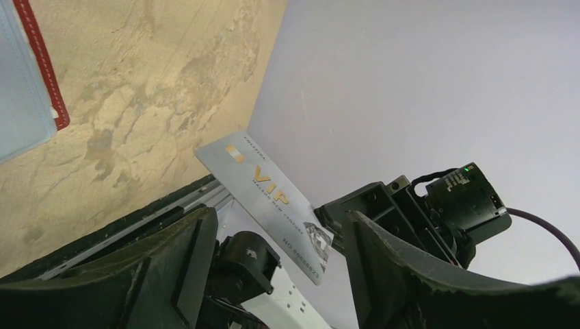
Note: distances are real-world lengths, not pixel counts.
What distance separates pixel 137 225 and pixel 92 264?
0.291m

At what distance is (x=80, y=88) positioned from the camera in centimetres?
19.2

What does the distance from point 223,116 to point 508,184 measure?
58.1 centimetres

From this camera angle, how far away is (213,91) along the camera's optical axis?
39.2 centimetres

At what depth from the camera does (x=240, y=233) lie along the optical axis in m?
0.412

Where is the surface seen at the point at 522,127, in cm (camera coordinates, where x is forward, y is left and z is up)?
(58.1, -45.6, 7.8)

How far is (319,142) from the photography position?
0.651 meters

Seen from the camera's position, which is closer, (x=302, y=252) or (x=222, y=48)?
(x=302, y=252)

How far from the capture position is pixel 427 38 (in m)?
0.584

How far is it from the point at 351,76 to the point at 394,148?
178 mm

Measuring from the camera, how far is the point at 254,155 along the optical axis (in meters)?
0.166

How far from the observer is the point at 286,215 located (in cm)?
15.3

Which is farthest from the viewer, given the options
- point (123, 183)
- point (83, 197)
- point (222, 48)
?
point (222, 48)

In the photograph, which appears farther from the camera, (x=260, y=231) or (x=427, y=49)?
(x=260, y=231)

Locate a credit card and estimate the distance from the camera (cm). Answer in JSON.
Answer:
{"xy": [263, 199], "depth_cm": 14.8}

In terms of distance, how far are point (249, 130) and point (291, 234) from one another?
1.789 feet

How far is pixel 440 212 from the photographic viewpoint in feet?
0.920

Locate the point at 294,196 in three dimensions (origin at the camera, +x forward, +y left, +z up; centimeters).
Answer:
(17.1, 0.0, -1.7)
